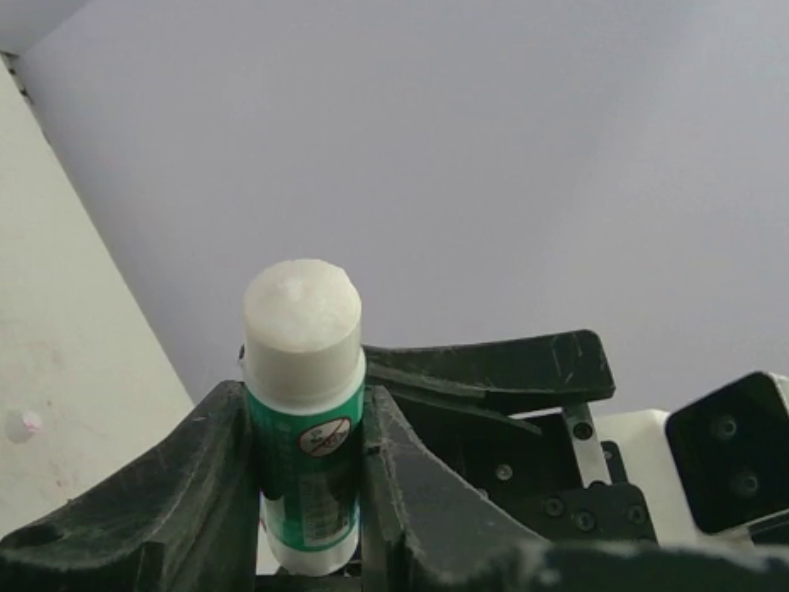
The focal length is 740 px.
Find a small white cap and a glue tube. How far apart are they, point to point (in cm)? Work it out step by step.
Small white cap: at (302, 301), depth ≈ 10.5 cm
Glue tube: at (302, 363), depth ≈ 10.5 cm
Gap in the image plane ≈ 0.9 cm
Depth gap = 10.5 − 10.5 = 0.0 cm
Total distance = √(gap in the image plane² + depth gap²) = √(0.9² + 0.0²) = 0.9 cm
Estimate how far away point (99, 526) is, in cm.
7.6
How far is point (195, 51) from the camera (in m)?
0.87
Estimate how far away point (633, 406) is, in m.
0.84
